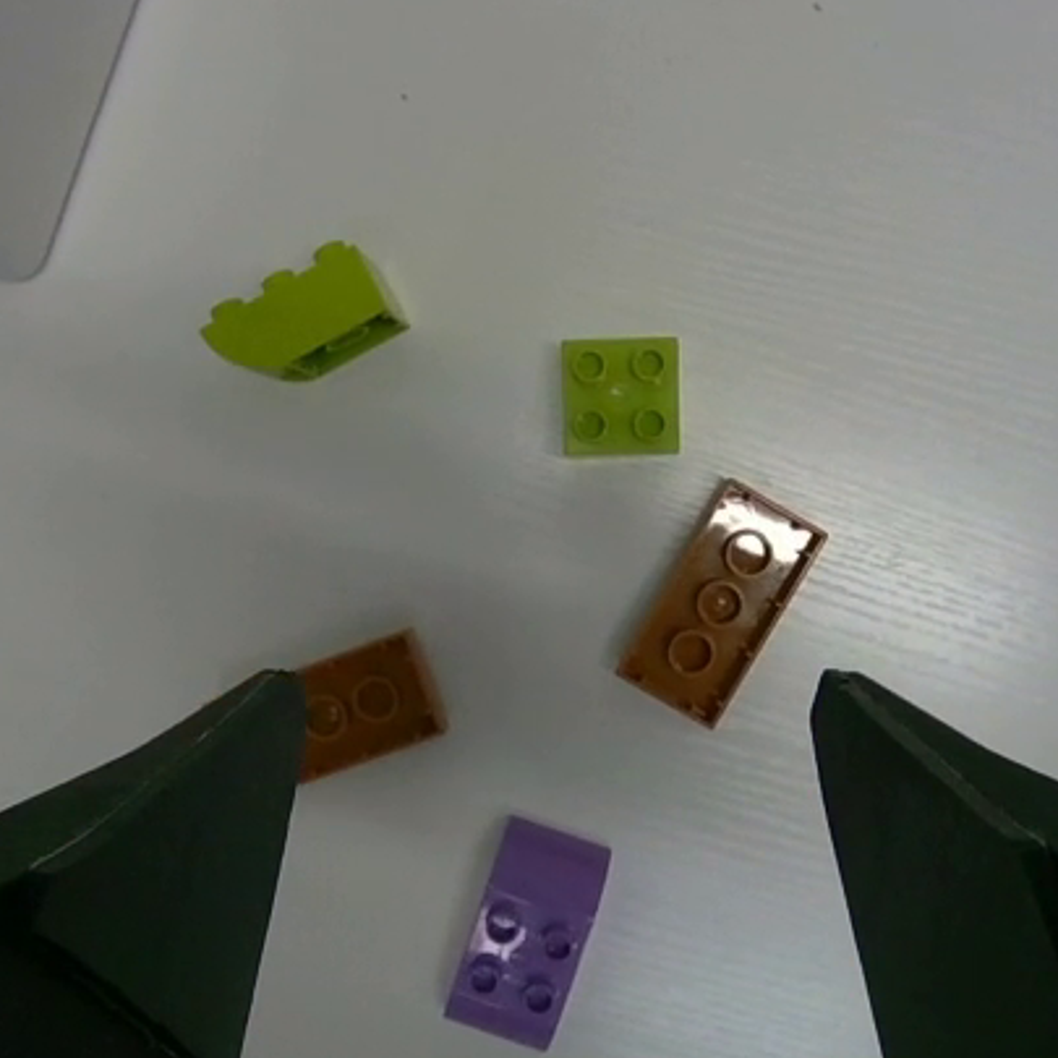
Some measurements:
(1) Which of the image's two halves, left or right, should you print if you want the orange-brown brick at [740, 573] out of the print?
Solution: Left.
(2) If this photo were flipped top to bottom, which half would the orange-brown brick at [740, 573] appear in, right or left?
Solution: Right.
